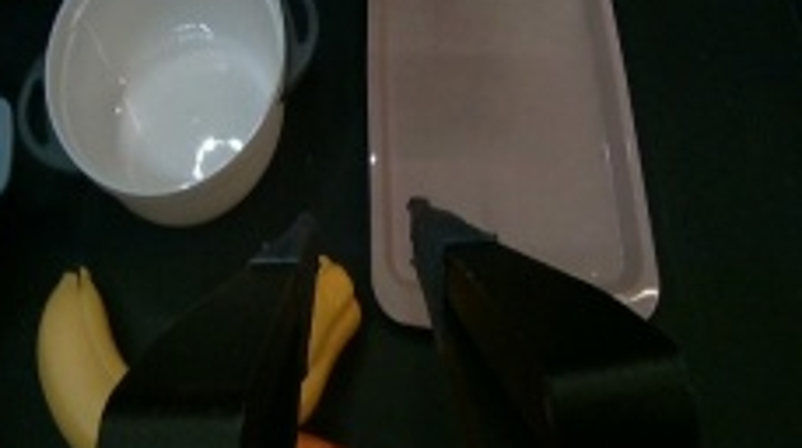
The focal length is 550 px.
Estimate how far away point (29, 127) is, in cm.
27.2
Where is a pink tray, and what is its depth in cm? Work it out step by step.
Pixel: (499, 92)
Opposite edges: (370, 105), (626, 97)
Apparent size = sqrt((626 - 370)^2 + (105 - 97)^2) = 256 px
True size ≈ 15.3 cm
Distance = focal length * true size / apparent size = 550 * 15.3 / 256 = 32.9 cm
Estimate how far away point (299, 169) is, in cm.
31.4
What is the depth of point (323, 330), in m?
0.251
